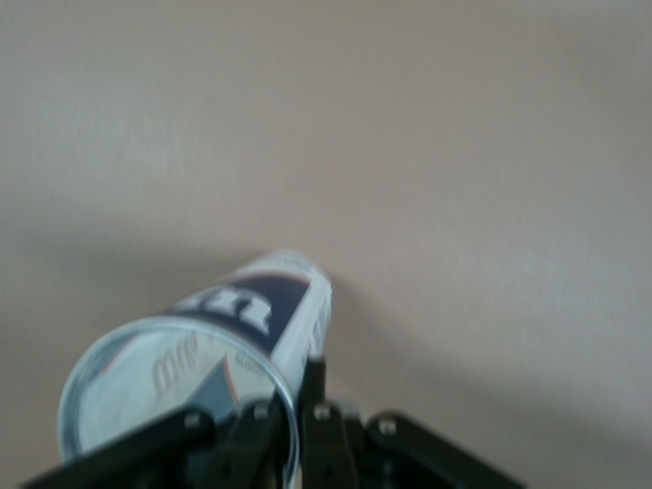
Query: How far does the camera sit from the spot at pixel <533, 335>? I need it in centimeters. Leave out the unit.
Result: 35.9
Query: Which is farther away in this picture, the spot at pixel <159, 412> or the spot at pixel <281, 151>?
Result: spot at pixel <281, 151>
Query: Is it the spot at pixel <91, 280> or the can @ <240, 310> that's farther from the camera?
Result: spot at pixel <91, 280>
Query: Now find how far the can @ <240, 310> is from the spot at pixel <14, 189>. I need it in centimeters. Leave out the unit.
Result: 34.1
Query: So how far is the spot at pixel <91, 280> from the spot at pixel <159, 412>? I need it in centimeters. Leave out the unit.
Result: 24.1
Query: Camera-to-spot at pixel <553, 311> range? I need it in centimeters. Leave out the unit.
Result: 36.0
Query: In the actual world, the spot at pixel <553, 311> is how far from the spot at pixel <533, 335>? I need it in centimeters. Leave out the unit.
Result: 2.9
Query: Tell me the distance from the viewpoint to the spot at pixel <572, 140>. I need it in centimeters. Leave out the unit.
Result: 36.4
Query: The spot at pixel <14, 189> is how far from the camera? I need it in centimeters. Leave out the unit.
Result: 36.1
